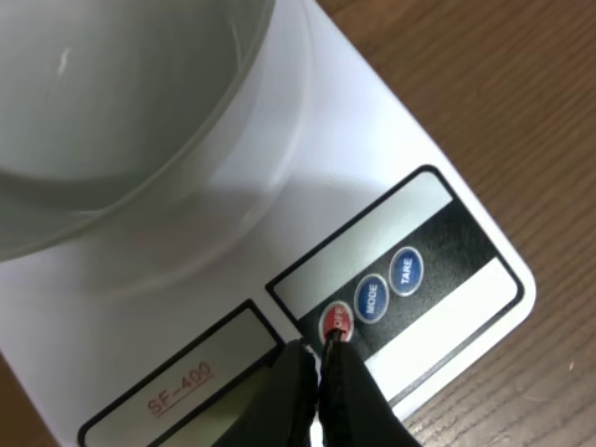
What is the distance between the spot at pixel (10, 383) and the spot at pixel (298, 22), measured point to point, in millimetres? 162 millimeters.
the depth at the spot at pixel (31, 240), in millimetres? 97 millimeters.
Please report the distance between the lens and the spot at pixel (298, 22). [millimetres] 132 millimeters.
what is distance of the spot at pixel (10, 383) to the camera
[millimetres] 150 millimeters.
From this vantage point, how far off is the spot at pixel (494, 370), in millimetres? 140 millimeters.
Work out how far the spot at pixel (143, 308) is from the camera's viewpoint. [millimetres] 128 millimeters.
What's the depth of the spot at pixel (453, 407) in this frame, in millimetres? 139 millimeters.
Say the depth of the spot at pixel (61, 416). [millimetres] 126 millimeters.
